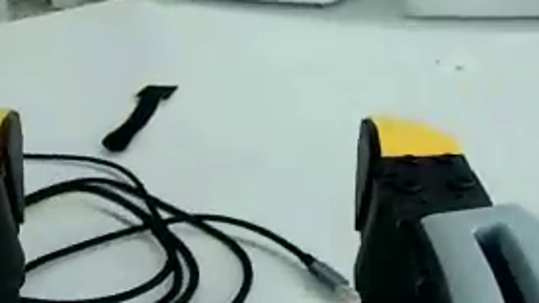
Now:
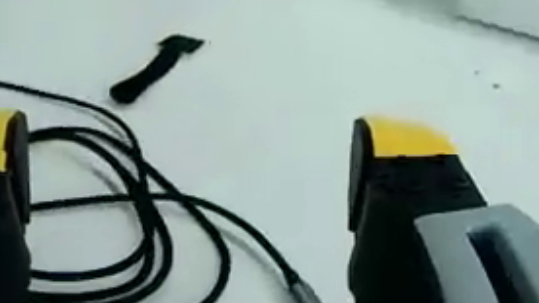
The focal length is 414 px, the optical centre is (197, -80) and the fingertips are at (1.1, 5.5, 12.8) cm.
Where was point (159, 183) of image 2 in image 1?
[168, 211]
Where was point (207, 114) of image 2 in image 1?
[196, 147]
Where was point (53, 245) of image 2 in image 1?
[87, 280]
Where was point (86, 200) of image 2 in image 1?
[107, 237]
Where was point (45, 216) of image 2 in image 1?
[73, 257]
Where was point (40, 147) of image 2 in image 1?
[54, 199]
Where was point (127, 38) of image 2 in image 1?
[107, 92]
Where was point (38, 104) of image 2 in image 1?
[38, 166]
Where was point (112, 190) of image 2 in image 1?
[128, 225]
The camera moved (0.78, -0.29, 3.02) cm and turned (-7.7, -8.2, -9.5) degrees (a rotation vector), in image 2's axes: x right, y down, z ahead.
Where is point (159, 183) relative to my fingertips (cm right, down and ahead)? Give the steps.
In image 1: (168, 211)
Lens distortion: too large to triangulate
Estimated depth ≈ 18.9 cm
Right of the camera ≈ -2.1 cm
Down from the camera ≈ 14.1 cm
Offset = (right, down, depth) - fingertips = (-2.1, 14.1, 18.9) - (1.1, 5.5, 12.8) = (-3.2, 8.6, 6.1) cm
Between the fingers? no
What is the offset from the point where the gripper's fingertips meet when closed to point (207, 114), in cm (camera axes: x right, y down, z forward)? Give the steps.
In image 1: (196, 147)
Lens distortion: too large to triangulate
Estimated depth ≈ 26.6 cm
Right of the camera ≈ 0.7 cm
Down from the camera ≈ 13.5 cm
Offset = (right, down, depth) - fingertips = (0.7, 13.5, 26.6) - (1.1, 5.5, 12.8) = (-0.4, 8.0, 13.8) cm
Between the fingers? no
